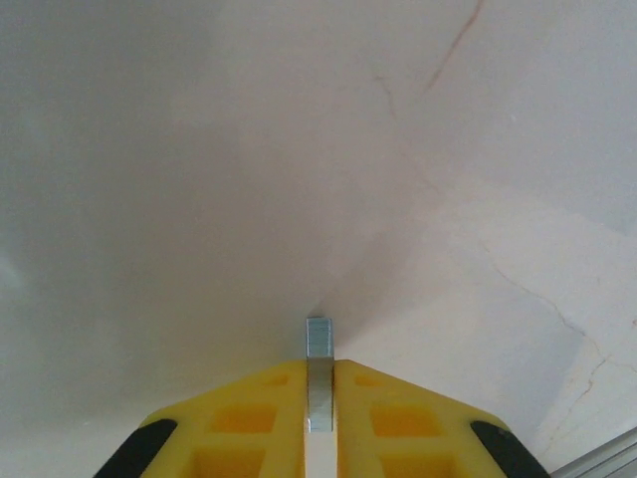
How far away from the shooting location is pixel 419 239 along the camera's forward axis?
0.098m

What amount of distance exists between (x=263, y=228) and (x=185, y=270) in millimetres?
17

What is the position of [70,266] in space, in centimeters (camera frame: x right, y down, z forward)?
(-4.2, 0.5, 6.6)

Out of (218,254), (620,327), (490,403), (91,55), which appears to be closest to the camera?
(91,55)

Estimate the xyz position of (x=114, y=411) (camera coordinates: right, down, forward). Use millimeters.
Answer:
(-43, 37, 83)

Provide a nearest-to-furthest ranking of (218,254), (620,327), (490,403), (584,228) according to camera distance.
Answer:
1. (218,254)
2. (584,228)
3. (490,403)
4. (620,327)

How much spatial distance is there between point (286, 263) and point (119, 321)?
34mm

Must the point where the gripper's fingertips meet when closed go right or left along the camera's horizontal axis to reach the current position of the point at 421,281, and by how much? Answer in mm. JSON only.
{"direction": "right", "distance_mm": 27}

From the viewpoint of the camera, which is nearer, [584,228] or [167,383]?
[167,383]

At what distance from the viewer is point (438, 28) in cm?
7.5

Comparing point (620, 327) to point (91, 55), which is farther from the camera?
point (620, 327)

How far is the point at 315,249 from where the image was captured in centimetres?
8.6

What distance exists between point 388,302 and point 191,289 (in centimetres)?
5.1

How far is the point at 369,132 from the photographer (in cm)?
7.9

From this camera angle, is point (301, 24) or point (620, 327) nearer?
point (301, 24)

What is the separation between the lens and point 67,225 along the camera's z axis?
63 millimetres

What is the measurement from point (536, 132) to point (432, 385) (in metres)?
0.085

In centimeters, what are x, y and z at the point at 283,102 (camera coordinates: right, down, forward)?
(-0.6, -2.4, 6.9)

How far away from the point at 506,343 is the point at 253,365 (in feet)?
0.312

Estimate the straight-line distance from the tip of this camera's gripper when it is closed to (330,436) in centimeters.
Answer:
3.7

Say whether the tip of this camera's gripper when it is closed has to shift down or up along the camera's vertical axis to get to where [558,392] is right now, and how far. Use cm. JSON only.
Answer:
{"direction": "down", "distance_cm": 3.9}

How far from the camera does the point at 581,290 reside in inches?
5.75

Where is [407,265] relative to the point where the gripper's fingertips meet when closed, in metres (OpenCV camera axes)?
(0.022, -0.027, 0.006)

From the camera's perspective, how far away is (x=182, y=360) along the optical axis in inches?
3.33

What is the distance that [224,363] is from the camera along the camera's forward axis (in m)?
0.090

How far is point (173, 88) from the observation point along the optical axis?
61mm
